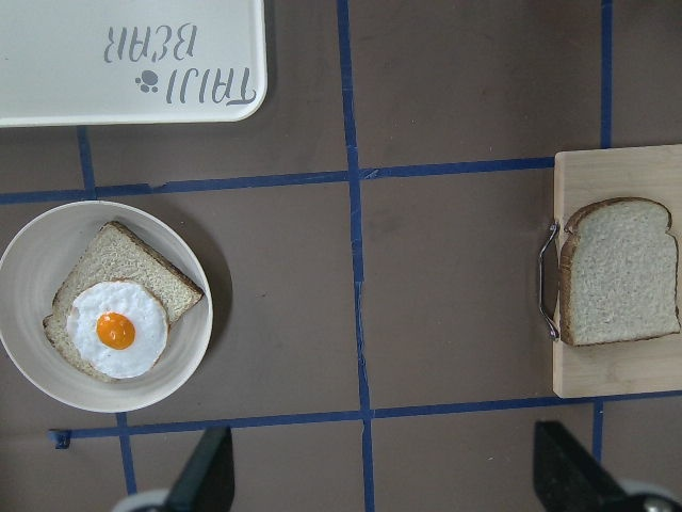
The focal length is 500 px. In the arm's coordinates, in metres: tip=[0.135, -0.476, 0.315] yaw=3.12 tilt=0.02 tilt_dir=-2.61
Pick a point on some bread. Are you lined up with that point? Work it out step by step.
Bread: at (619, 251)
Going straight down, the gripper lands at: (349, 284)
Offset right in the image ~ 0.245 m
Offset up in the image ~ 0.028 m
Image right, in the arm's axes = (cos(yaw), sin(yaw)) = (cos(3.12), sin(3.12)) = (-1.000, 0.022)
Image up, in the arm's axes = (-sin(yaw), cos(yaw)) = (-0.022, -1.000)
Move = offset right * image right + offset up * image up = 0.245 * (-1.000, 0.022) + 0.028 * (-0.022, -1.000) = (-0.246, -0.023) m
New position = tip + move = (0.135, -0.476) + (-0.246, -0.023) = (-0.111, -0.499) m
Length of the move = sqrt((-0.246)**2 + (-0.023)**2) = 0.247 m
Lined up (within 0.02 m)? 0.247 >= 0.02, so no
